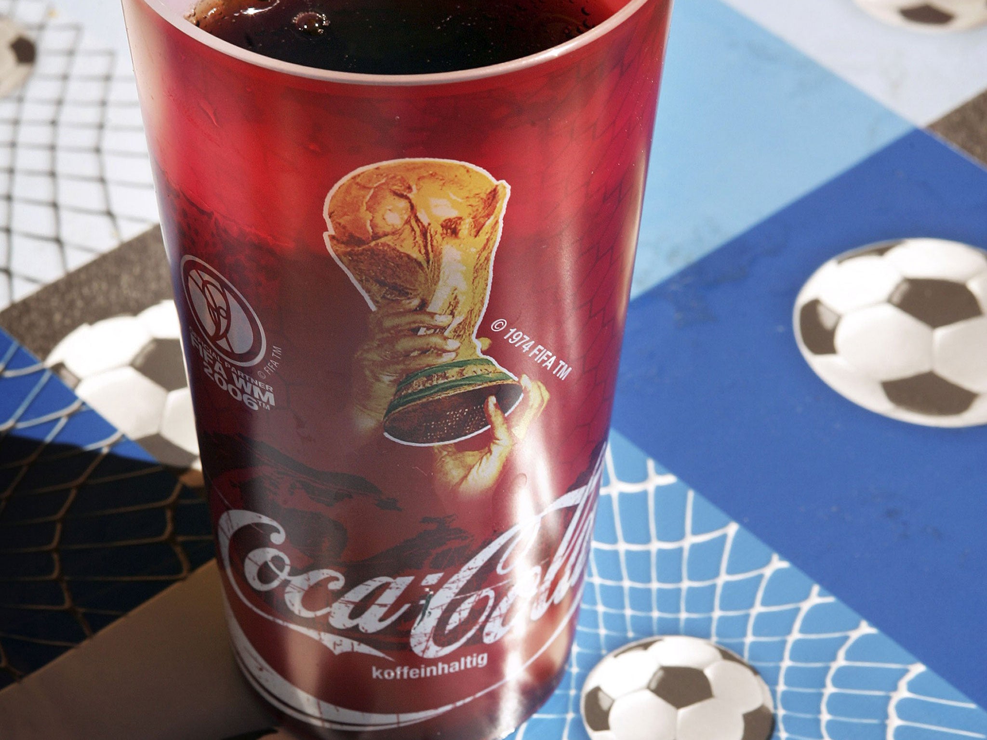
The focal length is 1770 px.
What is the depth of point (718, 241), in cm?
47.5
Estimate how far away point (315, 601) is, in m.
0.327
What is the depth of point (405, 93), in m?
0.247
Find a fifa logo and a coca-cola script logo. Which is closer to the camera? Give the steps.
Fifa logo: pixel (222, 314), depth ≈ 28.6 cm
Coca-cola script logo: pixel (383, 611), depth ≈ 32.5 cm
Comparison: 28.6 < 32.5
Closer: fifa logo
